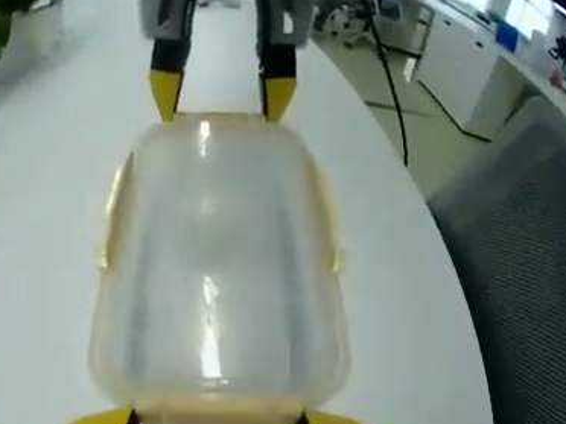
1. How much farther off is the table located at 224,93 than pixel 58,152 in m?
0.099
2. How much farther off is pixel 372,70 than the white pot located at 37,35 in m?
2.466
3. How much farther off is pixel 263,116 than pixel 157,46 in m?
0.050
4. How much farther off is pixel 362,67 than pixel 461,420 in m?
2.660
